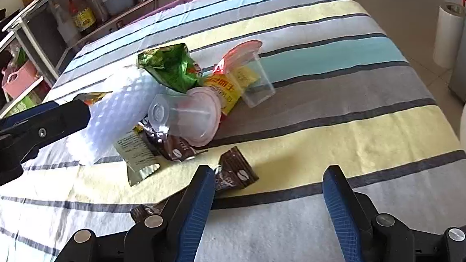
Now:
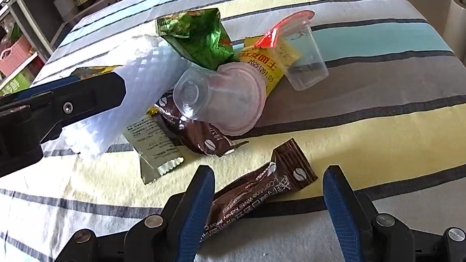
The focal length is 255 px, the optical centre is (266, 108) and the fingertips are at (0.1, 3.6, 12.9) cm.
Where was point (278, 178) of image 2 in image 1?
[223, 177]
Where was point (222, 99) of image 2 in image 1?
[188, 117]
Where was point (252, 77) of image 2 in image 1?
[211, 98]
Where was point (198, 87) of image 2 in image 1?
[164, 109]
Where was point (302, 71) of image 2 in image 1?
[255, 91]
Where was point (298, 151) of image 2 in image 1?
[240, 156]
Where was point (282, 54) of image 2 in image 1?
[239, 78]
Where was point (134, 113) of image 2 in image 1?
[122, 129]
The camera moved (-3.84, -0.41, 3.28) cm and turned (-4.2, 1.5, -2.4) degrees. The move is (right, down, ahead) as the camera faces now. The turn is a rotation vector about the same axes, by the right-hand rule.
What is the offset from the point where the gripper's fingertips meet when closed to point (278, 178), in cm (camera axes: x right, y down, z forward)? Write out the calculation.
Match in image 1: (223, 177)
Lens distortion: small
With the camera's turn undone = (223, 177) rotated by (4.2, -1.5, 2.4) degrees = (214, 156)
Parallax in x = 214 - 278 = -64 px
Pixels from centre = 214 - 266 = -52 px
Depth = (focal length · move right - pixels from centre · move ahead) / parallax = (255 · (-3.84) - (-52) · 3.28) / (-64) = (-979.2 - (-170.56)) / (-64) = -808.64 / (-64) = 12.6 cm
Right of the camera = (x - centre x) · depth / focal length = (278 - 266) · 12.6 / 255 = 0.6 cm
Down from the camera = (y - centre y) · depth / focal length = (178 - 108) · 12.6 / 255 = 3.5 cm
From the fingertips = (right, down, depth) - fingertips = (0.6, 3.5, 12.6) - (0.1, 3.6, 12.9) = (0.5, -0.1, -0.3) cm
Would the fingertips close on that exact spot? yes
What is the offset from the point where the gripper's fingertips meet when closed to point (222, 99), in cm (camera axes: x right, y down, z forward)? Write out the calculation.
Match in image 1: (188, 117)
Lens distortion: too large to triangulate
Depth by eye ≈ 14.3 cm
Right of the camera = (x - centre x) · depth / focal length = (222 - 266) · 14.3 / 255 = -2.5 cm
Down from the camera = (y - centre y) · depth / focal length = (99 - 108) · 14.3 / 255 = -0.5 cm
From the fingertips = (right, down, depth) - fingertips = (-2.5, -0.5, 14.3) - (0.1, 3.6, 12.9) = (-2.6, -4.1, 1.4) cm
Would the fingertips close on that exact spot? no
